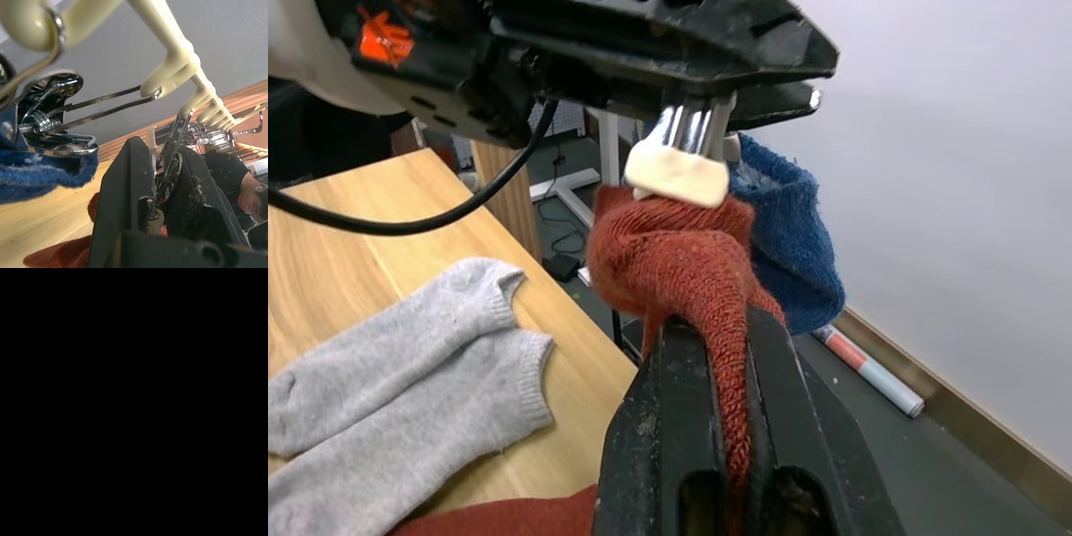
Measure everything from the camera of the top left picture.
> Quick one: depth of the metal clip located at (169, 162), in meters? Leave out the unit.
0.079
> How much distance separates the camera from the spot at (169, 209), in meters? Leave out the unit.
0.076
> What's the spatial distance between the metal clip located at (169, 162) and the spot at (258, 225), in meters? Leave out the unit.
0.140
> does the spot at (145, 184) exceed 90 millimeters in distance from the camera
No
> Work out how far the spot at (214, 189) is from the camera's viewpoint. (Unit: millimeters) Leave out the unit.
67
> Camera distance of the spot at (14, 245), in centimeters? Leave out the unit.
25.6
